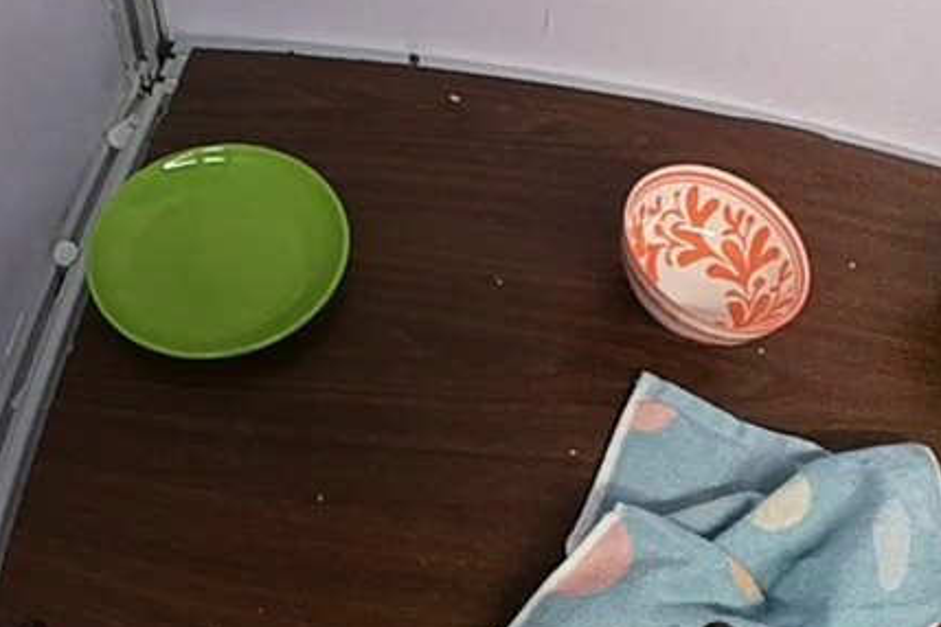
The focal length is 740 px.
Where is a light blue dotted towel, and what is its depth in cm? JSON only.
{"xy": [825, 555], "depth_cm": 29.0}
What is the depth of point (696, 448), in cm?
35.9
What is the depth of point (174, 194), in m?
0.438
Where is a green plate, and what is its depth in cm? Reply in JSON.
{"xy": [218, 251], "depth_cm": 42.3}
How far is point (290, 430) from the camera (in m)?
0.367
